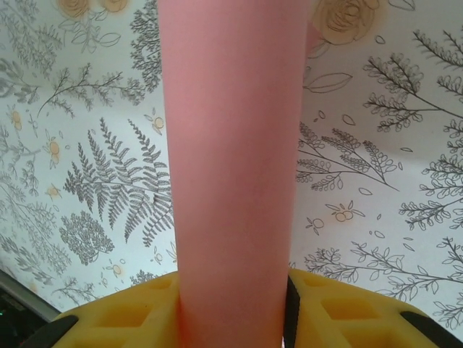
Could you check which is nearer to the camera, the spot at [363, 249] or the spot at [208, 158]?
the spot at [208, 158]
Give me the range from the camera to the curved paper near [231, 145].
around 6.3 cm
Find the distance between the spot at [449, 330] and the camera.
around 14.0 cm
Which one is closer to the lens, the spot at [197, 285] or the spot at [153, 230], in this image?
the spot at [197, 285]
